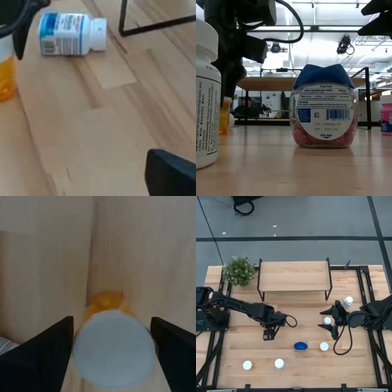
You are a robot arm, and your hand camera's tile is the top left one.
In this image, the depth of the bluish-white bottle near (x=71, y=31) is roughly 44.8 cm.
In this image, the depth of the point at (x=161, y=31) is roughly 51.8 cm.
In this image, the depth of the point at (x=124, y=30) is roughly 51.7 cm.
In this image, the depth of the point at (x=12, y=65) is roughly 38.7 cm.
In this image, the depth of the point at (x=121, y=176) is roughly 35.2 cm.
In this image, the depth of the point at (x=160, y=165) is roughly 10.4 cm.
